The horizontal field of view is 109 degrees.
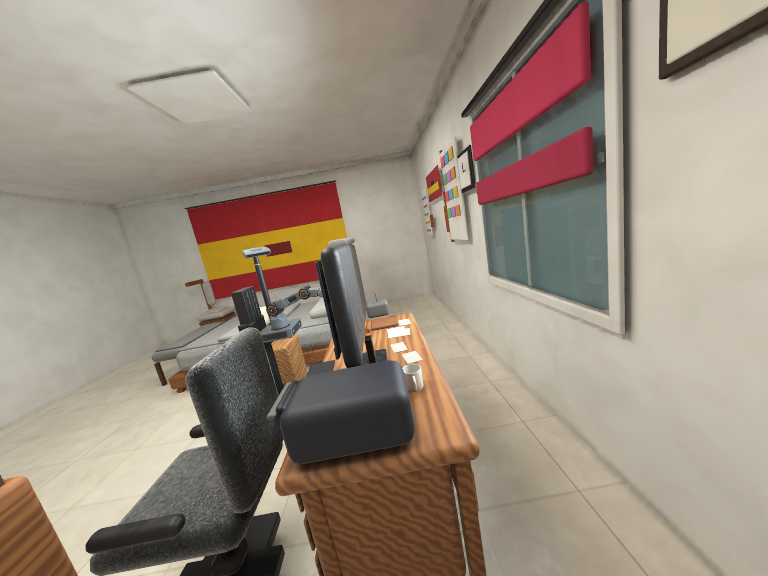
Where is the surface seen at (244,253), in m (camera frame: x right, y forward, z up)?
(-1.147, 2.243, 0.284)

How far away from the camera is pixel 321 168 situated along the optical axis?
5.369 m

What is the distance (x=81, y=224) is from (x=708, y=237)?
744.5 centimetres

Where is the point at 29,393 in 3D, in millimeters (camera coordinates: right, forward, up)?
(-4770, 3670, -1420)

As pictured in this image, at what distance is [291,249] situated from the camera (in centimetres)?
562.8

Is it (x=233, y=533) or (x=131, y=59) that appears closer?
(x=233, y=533)

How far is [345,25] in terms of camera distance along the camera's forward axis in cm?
198.2

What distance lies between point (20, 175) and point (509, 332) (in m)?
6.026

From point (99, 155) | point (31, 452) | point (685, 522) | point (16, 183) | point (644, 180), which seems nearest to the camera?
point (644, 180)

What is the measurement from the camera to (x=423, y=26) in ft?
7.010

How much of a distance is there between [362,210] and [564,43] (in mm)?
4613

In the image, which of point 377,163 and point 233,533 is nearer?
point 233,533

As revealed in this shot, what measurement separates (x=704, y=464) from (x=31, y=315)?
267.36 inches

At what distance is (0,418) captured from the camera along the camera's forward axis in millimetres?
3366

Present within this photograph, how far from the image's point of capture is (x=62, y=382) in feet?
13.293

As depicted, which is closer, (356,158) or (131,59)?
(131,59)

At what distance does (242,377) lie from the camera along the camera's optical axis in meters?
1.076

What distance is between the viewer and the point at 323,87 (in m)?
2.713

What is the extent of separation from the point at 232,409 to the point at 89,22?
2.408 meters

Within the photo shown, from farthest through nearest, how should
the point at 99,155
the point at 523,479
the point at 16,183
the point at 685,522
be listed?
1. the point at 16,183
2. the point at 99,155
3. the point at 523,479
4. the point at 685,522

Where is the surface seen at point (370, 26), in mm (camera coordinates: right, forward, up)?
(-101, 2036, 1952)

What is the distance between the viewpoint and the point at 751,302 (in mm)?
813

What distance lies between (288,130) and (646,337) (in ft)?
13.224
